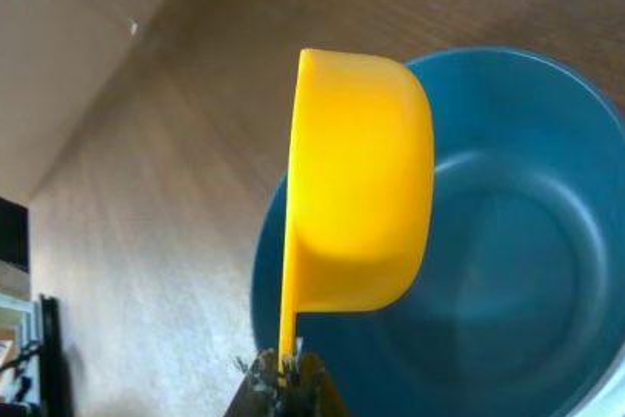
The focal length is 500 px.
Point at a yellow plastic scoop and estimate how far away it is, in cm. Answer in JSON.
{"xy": [359, 176], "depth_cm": 10.7}
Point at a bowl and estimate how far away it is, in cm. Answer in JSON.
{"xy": [465, 365], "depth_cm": 22.1}
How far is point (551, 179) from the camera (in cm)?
22.0
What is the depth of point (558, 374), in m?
0.191
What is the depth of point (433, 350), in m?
0.234
